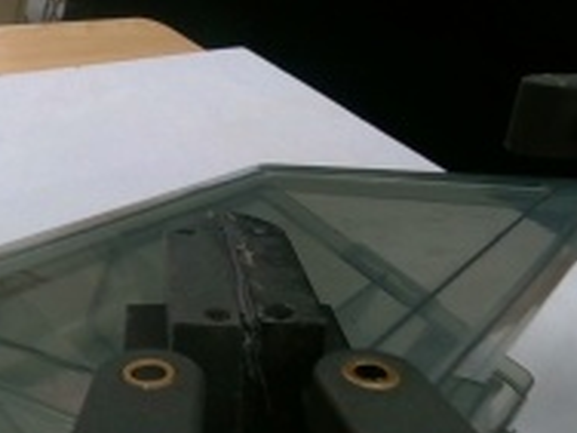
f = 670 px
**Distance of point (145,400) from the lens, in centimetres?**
6.6 cm

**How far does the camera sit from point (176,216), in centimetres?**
24.3 cm

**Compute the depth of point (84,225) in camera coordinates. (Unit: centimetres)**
21.8 cm

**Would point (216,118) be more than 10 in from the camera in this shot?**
yes

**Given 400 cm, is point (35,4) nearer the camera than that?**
yes

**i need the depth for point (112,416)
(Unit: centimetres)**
6.3 cm

